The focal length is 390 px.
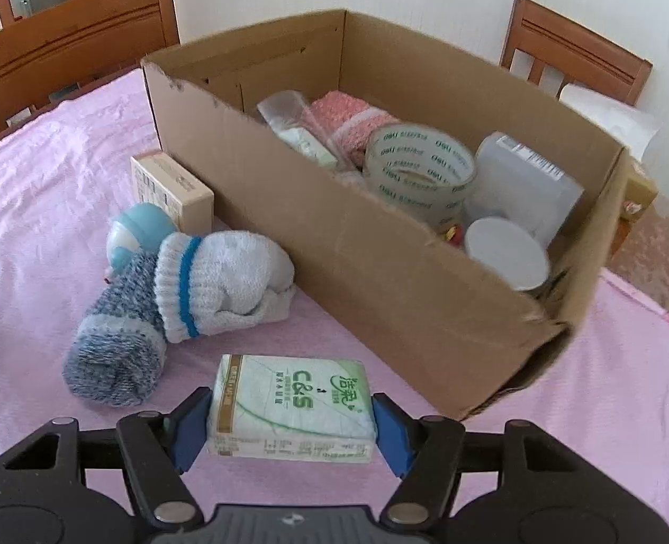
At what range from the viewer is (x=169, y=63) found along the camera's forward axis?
239mm

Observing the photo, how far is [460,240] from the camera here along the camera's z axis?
0.742ft

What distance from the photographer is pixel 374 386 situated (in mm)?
205

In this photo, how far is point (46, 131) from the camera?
346mm

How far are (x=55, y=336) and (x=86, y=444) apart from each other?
0.562 ft

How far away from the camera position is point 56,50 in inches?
17.51

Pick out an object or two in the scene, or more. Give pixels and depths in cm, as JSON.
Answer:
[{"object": "grey case", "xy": [523, 183], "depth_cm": 26.1}, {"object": "white cup", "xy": [507, 254], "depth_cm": 15.1}, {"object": "open cardboard box", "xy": [359, 257], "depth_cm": 17.1}, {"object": "blue knit sock", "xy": [121, 347], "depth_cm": 15.7}, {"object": "green-and-white tissue pack", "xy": [293, 408], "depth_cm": 11.9}, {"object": "pink cloth", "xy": [349, 122], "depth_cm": 31.5}]

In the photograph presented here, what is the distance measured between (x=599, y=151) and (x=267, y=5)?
5.024ft

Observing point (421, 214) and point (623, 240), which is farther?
point (623, 240)

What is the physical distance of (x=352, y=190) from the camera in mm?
149

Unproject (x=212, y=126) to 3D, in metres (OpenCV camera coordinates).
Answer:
(-0.064, -0.080, 0.197)

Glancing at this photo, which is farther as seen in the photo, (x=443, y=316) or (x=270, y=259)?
(x=270, y=259)

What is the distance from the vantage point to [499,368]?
0.15m

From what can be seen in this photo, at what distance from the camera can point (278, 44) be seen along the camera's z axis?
0.989 ft

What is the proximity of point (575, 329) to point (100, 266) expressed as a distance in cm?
27.3

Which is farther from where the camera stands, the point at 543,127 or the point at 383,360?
the point at 543,127

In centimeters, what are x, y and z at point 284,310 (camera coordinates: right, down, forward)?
(-2.7, 2.1, 21.2)

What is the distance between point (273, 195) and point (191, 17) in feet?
6.63
